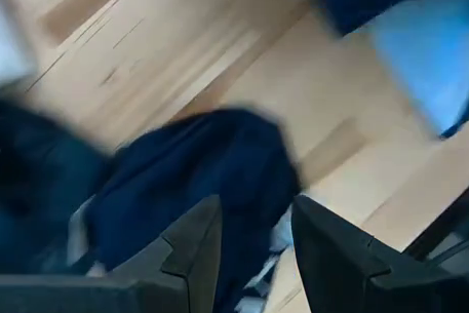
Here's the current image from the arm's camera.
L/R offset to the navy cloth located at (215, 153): 20 mm left
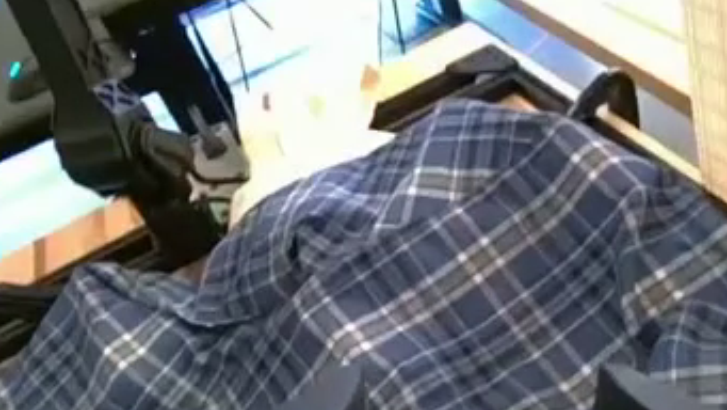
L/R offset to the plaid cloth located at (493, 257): 38 mm right
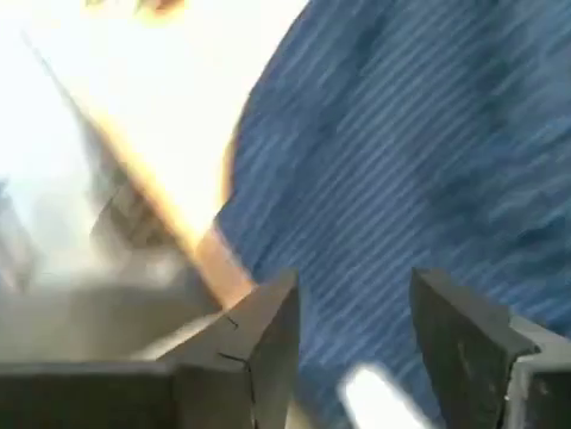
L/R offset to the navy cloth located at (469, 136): 75 mm right
